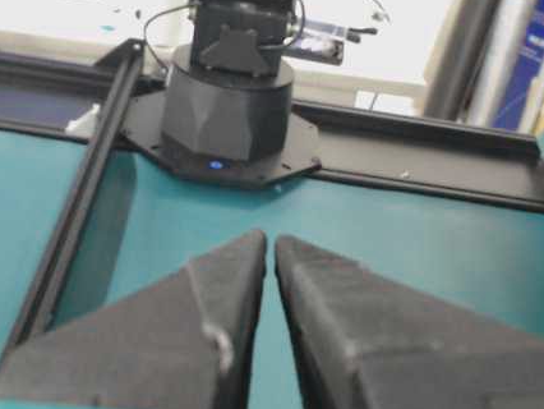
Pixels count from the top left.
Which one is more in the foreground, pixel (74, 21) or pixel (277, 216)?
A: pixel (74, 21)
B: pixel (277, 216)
B: pixel (277, 216)
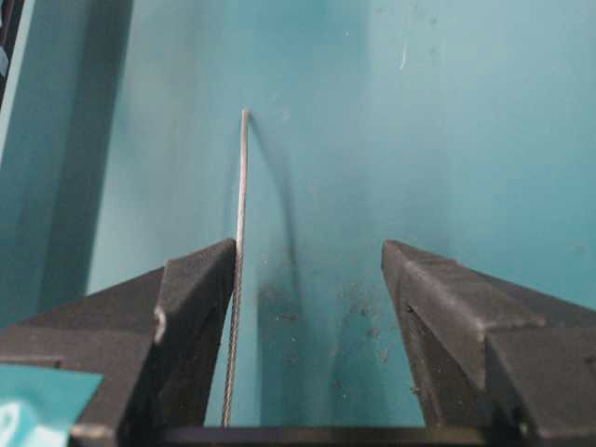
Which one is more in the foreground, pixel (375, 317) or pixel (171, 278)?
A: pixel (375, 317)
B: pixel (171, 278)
B: pixel (171, 278)
